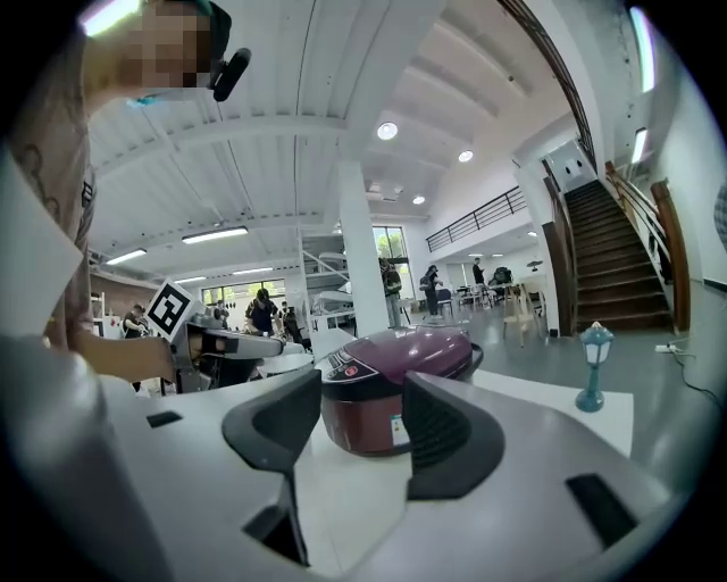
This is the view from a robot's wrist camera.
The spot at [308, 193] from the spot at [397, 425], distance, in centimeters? ~301 centimeters
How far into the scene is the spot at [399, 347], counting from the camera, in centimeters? Depth: 30 centimeters.
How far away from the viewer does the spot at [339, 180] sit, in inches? Approximately 65 inches.
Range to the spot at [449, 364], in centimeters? It's about 27 centimeters away.
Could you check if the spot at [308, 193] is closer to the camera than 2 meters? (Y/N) N
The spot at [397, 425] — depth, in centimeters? About 23 centimeters.
